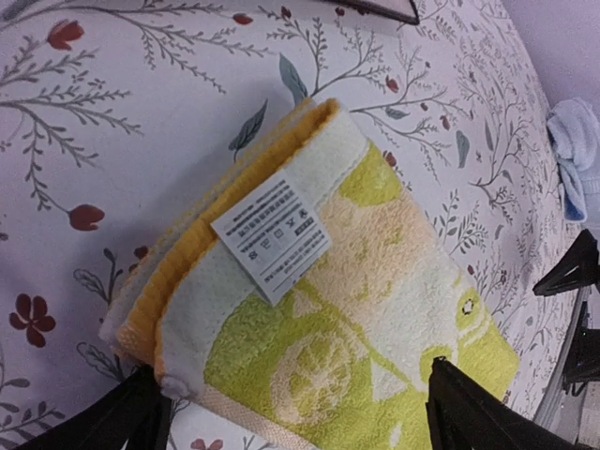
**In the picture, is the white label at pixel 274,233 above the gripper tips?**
Yes.

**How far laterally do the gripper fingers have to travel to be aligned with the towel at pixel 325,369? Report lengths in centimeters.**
Right by 1.1 cm.

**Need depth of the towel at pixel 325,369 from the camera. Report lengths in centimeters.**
12.0 cm.

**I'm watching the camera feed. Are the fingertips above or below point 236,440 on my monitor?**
Above.

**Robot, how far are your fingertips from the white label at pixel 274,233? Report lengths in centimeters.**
5.1 cm.

